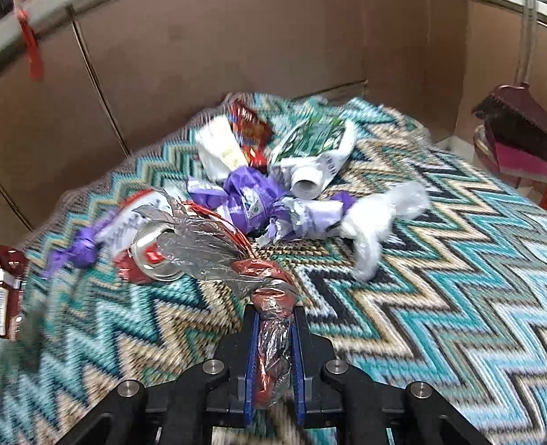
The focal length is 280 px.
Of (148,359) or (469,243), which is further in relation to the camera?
(469,243)

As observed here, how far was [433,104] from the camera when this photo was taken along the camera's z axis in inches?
31.60

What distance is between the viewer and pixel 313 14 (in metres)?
0.44

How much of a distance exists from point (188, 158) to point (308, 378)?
0.33m

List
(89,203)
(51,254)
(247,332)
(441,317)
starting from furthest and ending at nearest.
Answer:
(89,203)
(51,254)
(441,317)
(247,332)

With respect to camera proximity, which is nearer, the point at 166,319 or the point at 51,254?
the point at 166,319

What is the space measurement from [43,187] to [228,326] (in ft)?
1.50

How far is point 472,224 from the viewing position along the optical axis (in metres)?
0.20

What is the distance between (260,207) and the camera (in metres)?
0.21

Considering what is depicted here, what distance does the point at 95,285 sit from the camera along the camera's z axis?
220 mm

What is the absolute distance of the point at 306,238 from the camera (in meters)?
0.22

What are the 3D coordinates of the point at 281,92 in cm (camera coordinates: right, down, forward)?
(1.7, -27.0, 52.8)

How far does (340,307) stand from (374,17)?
2.212ft

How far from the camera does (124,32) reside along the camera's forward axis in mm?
309

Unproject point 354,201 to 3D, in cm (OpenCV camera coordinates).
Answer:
(6.3, -1.7, 20.9)

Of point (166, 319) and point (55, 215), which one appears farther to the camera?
point (55, 215)

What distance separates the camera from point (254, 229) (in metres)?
0.22

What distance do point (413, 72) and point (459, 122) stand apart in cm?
46.7

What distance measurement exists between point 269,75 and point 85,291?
1.581 feet

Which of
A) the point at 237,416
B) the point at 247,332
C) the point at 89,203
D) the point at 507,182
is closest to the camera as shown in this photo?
the point at 237,416

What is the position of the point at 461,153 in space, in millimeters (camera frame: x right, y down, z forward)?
(845, -327, 1006)

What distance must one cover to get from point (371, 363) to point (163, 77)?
1.587 ft

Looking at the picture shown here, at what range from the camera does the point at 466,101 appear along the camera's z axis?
842mm
